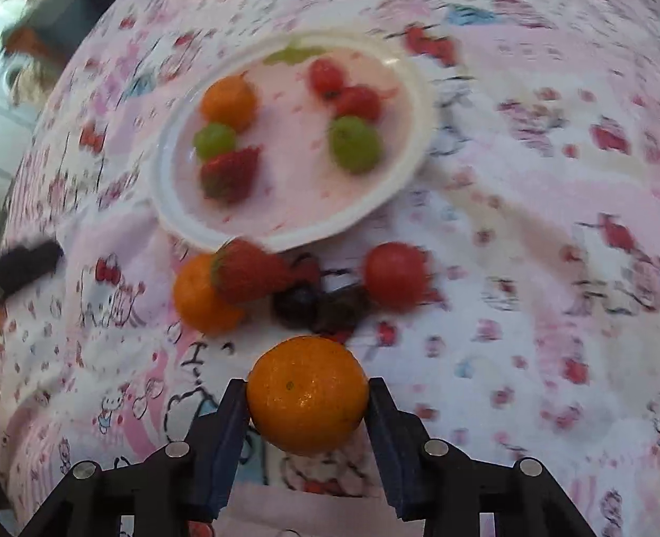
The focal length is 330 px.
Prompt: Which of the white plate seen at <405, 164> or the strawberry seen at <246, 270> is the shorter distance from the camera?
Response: the strawberry

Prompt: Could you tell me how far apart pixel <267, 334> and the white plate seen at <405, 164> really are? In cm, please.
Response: 11 centimeters

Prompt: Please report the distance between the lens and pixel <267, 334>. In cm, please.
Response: 16 centimeters

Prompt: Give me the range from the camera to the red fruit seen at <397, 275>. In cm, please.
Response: 14 centimeters

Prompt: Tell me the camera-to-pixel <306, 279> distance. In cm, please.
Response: 17 centimeters

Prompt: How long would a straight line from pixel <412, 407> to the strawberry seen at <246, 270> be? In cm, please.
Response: 9 centimeters

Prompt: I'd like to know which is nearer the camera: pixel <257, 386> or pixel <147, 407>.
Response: pixel <257, 386>

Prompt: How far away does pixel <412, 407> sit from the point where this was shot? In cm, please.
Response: 13 centimeters

